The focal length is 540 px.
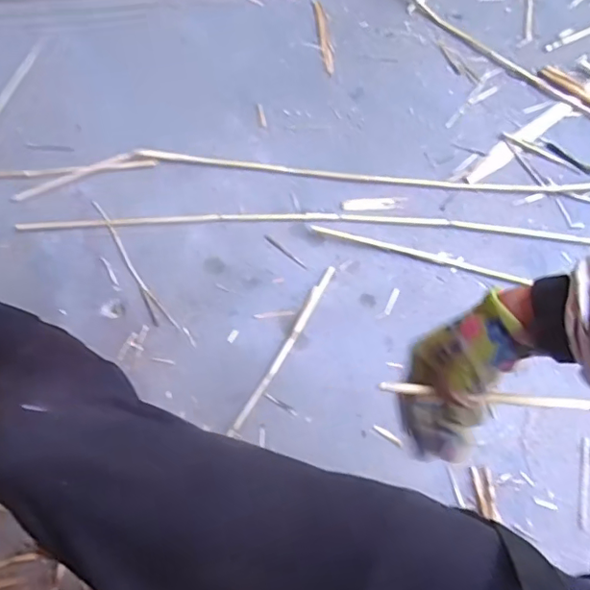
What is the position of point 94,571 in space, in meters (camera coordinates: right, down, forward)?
(-0.120, 0.166, 0.323)

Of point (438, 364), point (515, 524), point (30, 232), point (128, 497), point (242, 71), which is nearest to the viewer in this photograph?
point (128, 497)

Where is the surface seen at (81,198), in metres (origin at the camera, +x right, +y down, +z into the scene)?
(-0.319, -0.144, 0.803)

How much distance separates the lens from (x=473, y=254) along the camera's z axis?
79.3cm

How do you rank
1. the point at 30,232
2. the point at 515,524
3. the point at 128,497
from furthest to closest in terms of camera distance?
1. the point at 30,232
2. the point at 515,524
3. the point at 128,497

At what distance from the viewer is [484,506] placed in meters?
0.695

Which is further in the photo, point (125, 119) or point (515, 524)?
point (125, 119)

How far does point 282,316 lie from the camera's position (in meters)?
0.766

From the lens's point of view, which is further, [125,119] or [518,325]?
[125,119]

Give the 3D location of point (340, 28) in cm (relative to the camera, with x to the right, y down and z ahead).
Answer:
(7.6, -44.4, 89.6)

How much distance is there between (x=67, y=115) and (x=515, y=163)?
0.709m

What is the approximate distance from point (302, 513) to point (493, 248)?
0.576 meters

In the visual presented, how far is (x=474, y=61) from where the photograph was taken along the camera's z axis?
89.1 centimetres

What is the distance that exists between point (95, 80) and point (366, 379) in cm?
63.4

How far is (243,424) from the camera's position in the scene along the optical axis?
71.4 centimetres

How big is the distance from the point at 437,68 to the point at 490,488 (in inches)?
25.65

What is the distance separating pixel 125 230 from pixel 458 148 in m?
0.526

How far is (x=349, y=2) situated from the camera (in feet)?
2.972

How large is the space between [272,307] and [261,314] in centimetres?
1.8

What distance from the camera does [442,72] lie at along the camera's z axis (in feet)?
2.902

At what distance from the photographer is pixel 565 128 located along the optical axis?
861 mm

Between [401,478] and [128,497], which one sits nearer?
[128,497]

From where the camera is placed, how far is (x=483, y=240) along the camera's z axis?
2.637 ft
